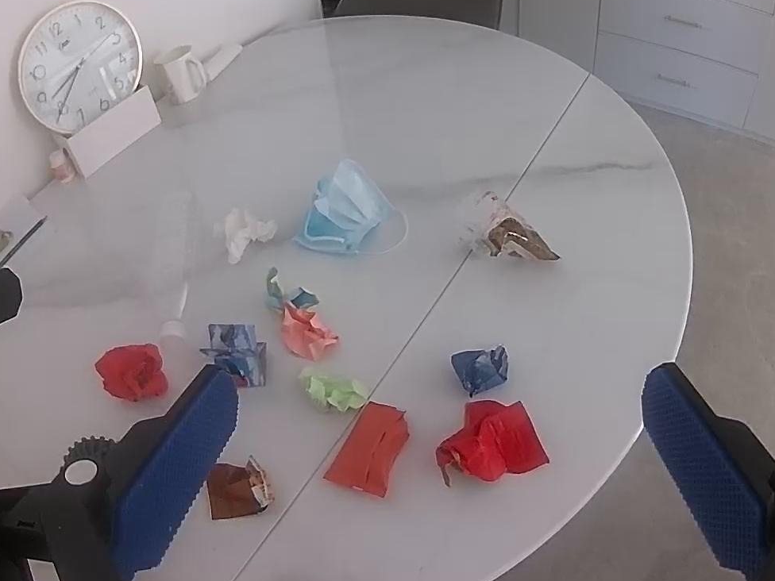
[request] If you're looking at the red wrapper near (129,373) in the image and want to look at the blue mask next, which way do you shift your gaze, left or right?
[reply] right
[request] With a depth crop keeping only points closer than some threshold, which of the blue mask or the red wrapper could be kept while the other is removed?
[reply] the red wrapper
[request] If only the right half of the picture were kept, would the red wrapper be cropped out?
[reply] yes
[request] In a camera coordinate system whose z axis points into the scene, would the red wrapper sit at a higher z than the blue mask?
[reply] no
